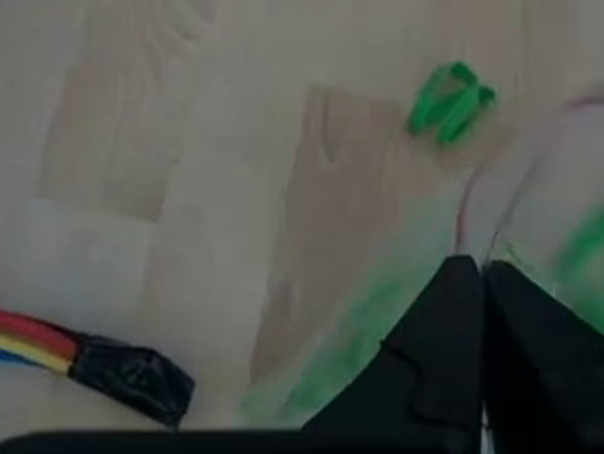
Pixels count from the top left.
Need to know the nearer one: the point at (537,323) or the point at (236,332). the point at (537,323)
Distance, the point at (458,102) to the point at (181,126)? 11.2 cm
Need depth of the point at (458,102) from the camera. 28.1 cm
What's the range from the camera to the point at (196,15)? 26.8 cm
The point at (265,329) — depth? 25.6 cm
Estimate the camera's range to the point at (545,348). 7.1 cm
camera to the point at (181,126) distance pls 26.1 cm
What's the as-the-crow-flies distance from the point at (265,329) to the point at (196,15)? 12.1 cm
